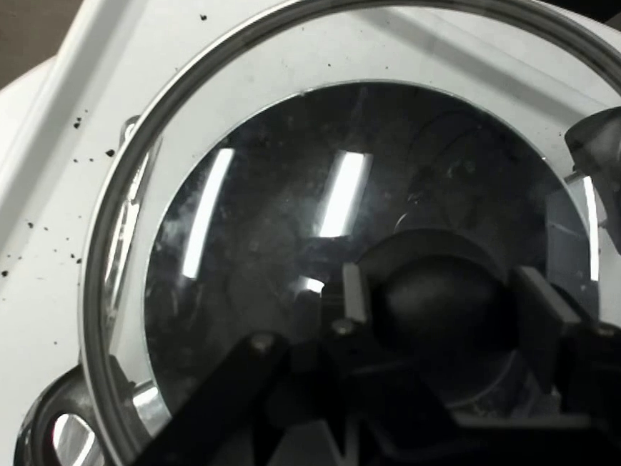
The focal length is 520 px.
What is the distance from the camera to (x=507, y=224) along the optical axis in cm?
21.9

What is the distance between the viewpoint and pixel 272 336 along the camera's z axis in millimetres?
120

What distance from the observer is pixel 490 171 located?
220mm

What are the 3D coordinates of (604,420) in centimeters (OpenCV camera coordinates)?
(5.1, 3.2, 8.7)

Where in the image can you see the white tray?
(11, 355)

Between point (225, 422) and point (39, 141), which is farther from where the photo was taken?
point (39, 141)

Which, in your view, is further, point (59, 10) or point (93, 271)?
point (59, 10)

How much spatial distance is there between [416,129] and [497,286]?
0.08 m

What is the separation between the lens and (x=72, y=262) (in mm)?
409

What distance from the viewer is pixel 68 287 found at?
0.41m

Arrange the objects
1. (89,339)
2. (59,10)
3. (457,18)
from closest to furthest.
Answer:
(89,339) → (457,18) → (59,10)

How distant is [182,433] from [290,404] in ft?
0.10

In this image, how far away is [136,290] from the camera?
224mm

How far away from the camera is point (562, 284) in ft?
0.71

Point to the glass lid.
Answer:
[396,190]

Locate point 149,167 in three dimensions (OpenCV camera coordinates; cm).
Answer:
(-6.7, -2.7, 22.5)

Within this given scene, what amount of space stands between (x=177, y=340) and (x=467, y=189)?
0.14 meters

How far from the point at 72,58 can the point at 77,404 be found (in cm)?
23.8

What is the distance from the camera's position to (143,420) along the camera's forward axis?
22.0 cm
